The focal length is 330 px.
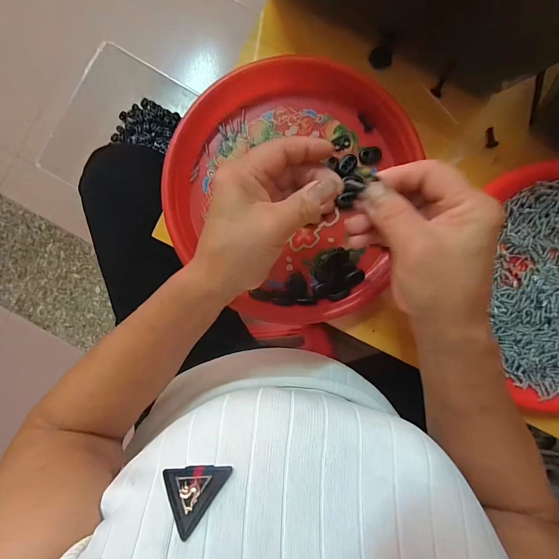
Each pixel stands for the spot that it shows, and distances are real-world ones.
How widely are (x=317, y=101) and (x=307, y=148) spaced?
13.6 centimetres

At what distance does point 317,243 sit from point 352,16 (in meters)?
0.211

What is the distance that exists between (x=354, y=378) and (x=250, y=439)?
0.669ft

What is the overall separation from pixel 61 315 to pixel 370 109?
0.860 metres

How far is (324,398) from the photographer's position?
0.234 metres

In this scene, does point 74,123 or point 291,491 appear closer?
point 291,491

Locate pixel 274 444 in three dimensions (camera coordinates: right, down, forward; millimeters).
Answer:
(-3, 96, 190)

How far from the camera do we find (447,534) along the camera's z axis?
0.173 metres

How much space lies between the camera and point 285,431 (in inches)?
7.78

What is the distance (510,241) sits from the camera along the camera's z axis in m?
0.327

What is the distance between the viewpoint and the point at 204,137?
0.313 m

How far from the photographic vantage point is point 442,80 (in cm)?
32.2

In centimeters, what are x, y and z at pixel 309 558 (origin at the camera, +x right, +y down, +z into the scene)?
(1.4, 12.8, 14.9)

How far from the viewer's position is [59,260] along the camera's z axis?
32.60 inches

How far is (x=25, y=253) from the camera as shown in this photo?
830mm

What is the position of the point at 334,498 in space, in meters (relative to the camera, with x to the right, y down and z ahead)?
(0.029, 0.116, 0.174)

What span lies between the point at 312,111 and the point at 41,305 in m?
0.856

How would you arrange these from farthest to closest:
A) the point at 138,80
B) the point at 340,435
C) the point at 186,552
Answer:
the point at 138,80
the point at 340,435
the point at 186,552

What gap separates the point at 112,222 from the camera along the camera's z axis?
41.6cm

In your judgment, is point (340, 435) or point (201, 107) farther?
point (201, 107)

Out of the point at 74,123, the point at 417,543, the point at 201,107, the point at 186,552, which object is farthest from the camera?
the point at 74,123

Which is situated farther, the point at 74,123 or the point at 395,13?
the point at 74,123

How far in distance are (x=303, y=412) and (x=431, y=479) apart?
8.2 centimetres
